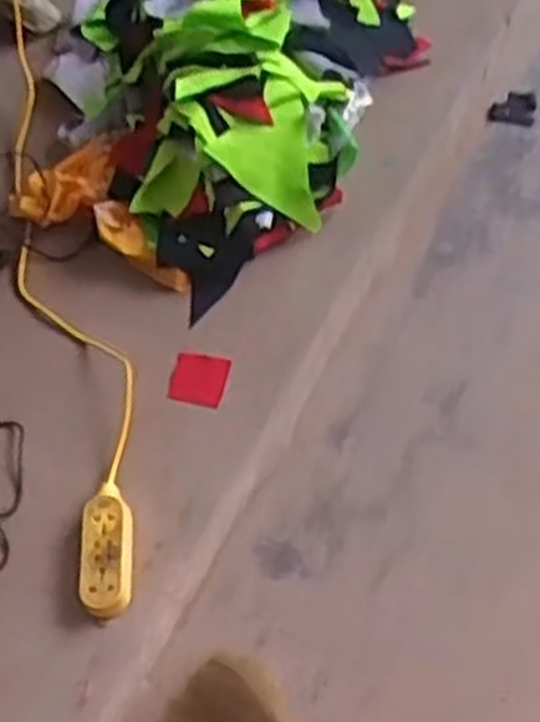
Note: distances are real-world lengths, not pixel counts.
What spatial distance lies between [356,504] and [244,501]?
0.499ft

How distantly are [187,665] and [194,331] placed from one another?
492 mm

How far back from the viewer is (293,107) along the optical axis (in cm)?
150.8

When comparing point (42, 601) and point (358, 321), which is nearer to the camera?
point (42, 601)

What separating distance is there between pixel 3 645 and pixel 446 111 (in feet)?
3.606

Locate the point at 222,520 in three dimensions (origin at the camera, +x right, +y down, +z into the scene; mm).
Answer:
(-63, 212, 1270)

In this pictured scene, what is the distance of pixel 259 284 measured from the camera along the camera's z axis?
143.4 centimetres

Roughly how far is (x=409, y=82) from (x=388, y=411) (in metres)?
0.629

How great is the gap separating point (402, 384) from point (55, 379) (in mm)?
494

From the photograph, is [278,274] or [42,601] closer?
[42,601]

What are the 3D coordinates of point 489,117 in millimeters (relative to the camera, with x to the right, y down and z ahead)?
(372, -407, 1711)

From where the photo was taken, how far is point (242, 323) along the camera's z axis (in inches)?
55.83

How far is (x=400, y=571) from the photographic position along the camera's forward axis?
4.157 feet

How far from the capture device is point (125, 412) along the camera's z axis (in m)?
1.349

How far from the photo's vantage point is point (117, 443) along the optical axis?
1.315m

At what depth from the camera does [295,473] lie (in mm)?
1325

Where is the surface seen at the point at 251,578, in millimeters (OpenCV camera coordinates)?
(-23, 281, 1239)

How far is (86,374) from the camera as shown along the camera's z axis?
1.406 meters

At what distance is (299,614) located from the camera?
1.218 metres

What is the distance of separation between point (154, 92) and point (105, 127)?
0.346 ft
